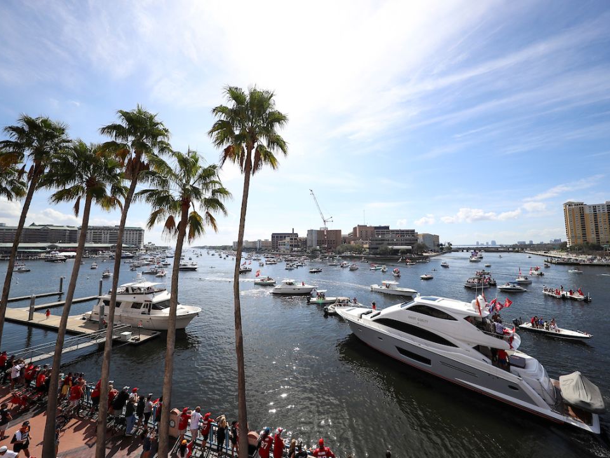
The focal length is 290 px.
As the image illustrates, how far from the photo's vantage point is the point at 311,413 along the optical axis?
18202 millimetres

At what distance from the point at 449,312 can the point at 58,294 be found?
68.2 metres

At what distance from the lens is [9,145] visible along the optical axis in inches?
539

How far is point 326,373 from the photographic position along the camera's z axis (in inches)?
929

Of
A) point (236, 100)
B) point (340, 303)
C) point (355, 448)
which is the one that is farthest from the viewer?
point (340, 303)

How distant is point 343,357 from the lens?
26.5m

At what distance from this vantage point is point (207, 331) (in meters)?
34.7

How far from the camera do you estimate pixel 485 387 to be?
62.0 feet

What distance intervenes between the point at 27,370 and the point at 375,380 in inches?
890

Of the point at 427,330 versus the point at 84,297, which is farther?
the point at 84,297

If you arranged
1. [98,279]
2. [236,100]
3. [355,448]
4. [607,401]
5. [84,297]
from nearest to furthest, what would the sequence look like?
[236,100] → [355,448] → [607,401] → [84,297] → [98,279]

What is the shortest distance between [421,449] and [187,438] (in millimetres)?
11770

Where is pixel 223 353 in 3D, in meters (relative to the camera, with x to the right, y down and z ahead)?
(-7.56, 11.68, 27.68)

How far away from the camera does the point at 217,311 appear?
4540 cm

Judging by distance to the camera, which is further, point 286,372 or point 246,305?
point 246,305

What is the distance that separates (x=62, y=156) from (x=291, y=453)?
1590cm

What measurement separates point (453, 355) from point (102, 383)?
20.0 meters

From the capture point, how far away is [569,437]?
15.7m

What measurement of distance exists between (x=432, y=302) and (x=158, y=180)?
19587 mm

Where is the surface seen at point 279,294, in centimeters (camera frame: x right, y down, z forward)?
(-505, 1337, 6014)

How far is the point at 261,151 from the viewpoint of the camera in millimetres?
11830

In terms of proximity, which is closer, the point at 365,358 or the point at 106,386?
the point at 106,386

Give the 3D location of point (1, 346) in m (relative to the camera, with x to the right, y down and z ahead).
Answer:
(-28.75, 11.21, 28.35)
